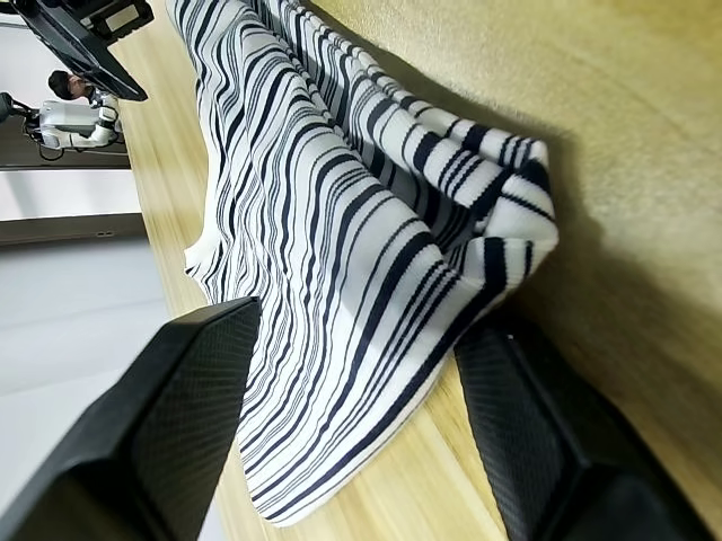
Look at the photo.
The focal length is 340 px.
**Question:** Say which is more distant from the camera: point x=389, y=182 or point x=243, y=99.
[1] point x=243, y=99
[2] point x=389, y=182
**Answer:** [1] point x=243, y=99

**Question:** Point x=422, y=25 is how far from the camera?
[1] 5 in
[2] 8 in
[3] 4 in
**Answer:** [3] 4 in

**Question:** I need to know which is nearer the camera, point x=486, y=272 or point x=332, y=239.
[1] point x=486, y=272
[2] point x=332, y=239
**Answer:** [1] point x=486, y=272

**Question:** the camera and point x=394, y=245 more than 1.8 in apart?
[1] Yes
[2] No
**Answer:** [1] Yes

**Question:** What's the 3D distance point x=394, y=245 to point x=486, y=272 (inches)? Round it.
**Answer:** 1 in

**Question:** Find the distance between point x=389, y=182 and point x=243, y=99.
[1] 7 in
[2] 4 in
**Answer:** [2] 4 in

